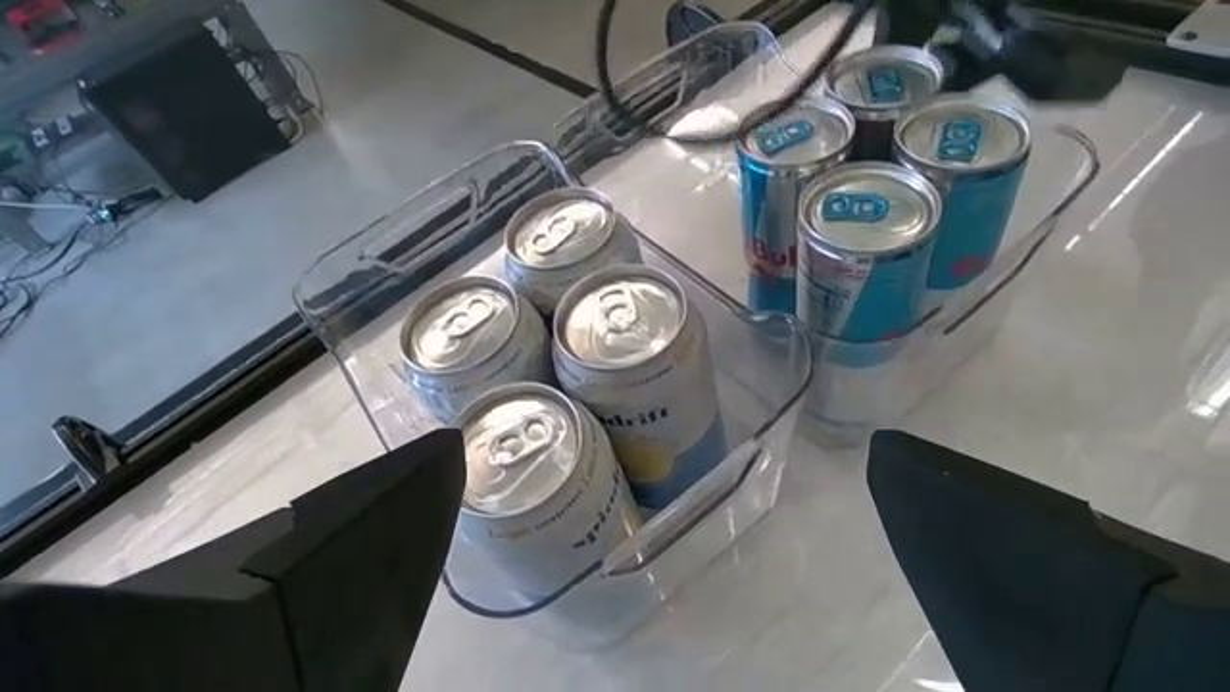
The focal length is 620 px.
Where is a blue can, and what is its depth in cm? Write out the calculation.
Pixel: (796, 145)
Opposite edges: (749, 275), (809, 100)
Apparent span = sqrt((809 - 749)^2 + (275 - 100)^2) = 185 px
True span ≈ 8.6 cm
Depth = focal length * true span / apparent span = 620 * 8.6 / 185 = 28.8 cm
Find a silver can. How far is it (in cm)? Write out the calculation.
Pixel: (475, 339)
Opposite edges: (406, 370), (537, 315)
Apparent span = sqrt((537 - 406)^2 + (370 - 315)^2) = 142 px
True span ≈ 6.2 cm
Depth = focal length * true span / apparent span = 620 * 6.2 / 142 = 27.1 cm
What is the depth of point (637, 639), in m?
0.295
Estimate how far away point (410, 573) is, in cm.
8.6
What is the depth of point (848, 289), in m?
0.238
